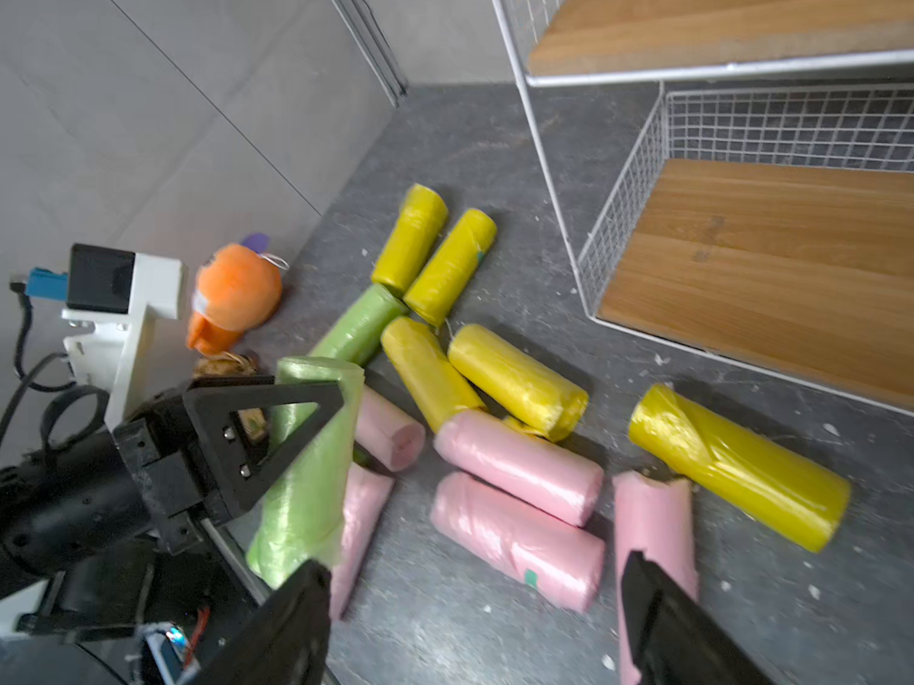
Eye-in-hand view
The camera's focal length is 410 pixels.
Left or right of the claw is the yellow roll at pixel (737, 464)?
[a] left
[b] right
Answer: [b]
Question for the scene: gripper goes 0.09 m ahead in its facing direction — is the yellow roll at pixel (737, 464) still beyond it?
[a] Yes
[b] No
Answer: [a]
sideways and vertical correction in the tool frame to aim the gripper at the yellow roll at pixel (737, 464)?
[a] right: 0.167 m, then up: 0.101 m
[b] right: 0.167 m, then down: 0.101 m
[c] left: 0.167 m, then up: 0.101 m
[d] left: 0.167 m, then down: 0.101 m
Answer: [b]
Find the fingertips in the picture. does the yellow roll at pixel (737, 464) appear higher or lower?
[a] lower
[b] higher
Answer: [b]
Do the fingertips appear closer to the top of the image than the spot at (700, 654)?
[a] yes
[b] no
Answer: [a]
